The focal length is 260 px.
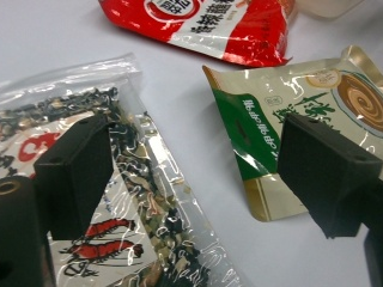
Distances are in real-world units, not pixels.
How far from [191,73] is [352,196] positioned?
0.649ft

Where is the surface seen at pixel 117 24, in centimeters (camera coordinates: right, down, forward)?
(-7.8, -12.6, 27.0)

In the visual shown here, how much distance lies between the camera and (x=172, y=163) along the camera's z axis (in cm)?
18.1

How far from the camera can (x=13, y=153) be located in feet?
0.56

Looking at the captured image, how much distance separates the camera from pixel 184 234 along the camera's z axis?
0.508 feet

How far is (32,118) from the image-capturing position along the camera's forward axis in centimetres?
18.9

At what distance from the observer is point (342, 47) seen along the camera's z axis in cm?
29.8

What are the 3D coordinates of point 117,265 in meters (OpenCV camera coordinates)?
(-0.040, 0.066, 0.139)

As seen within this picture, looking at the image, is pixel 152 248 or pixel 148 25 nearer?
pixel 152 248

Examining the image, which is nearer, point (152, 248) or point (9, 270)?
point (9, 270)

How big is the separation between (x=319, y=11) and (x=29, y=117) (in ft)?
1.09

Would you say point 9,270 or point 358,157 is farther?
point 358,157

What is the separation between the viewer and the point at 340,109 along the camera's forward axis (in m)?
0.22

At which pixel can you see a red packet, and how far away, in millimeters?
(207, 23), 288 millimeters

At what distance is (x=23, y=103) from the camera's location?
0.653 ft

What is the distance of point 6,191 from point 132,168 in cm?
10.4

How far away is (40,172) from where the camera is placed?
7.2cm

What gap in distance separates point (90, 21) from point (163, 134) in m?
0.18
